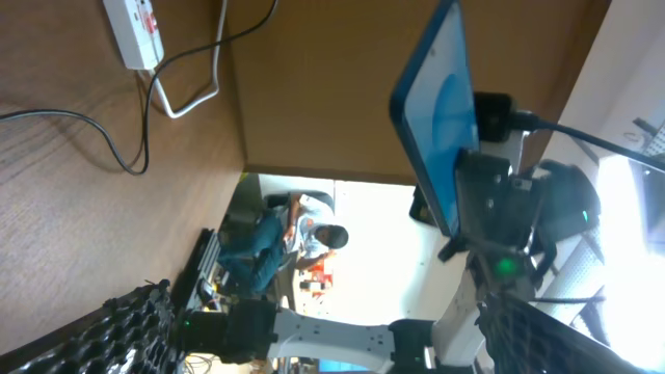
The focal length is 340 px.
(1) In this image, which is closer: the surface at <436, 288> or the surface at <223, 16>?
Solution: The surface at <223, 16>, I think.
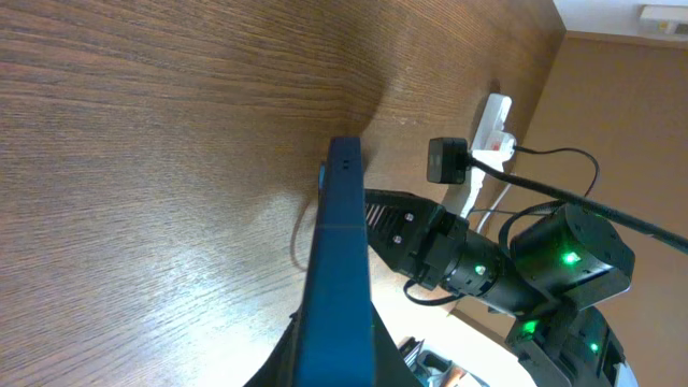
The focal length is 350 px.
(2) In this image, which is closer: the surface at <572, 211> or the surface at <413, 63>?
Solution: The surface at <572, 211>, I think.
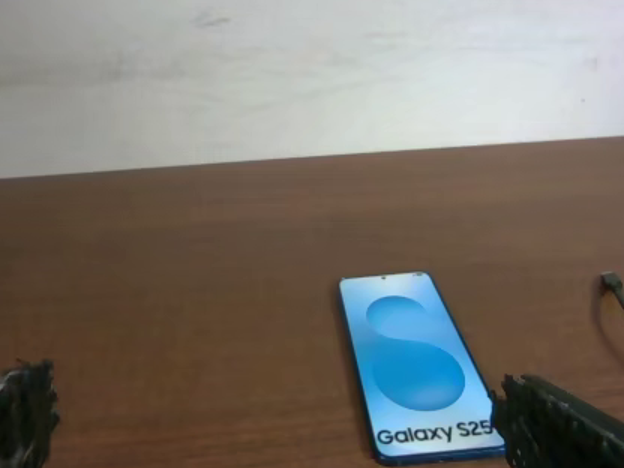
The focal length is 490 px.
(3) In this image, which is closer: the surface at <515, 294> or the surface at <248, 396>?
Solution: The surface at <248, 396>, I think.
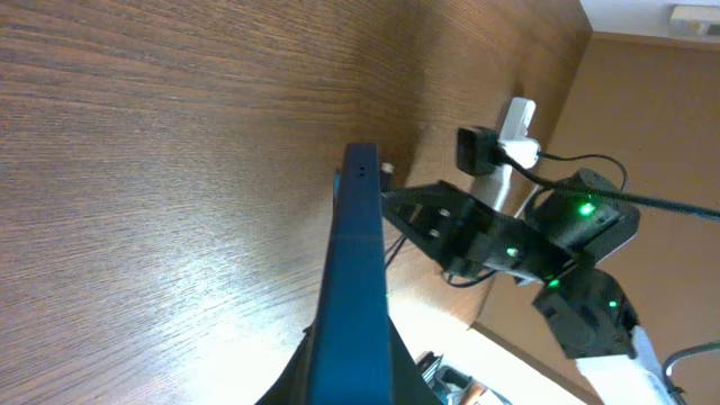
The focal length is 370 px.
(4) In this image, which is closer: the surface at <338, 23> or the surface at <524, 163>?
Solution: The surface at <338, 23>, I think.
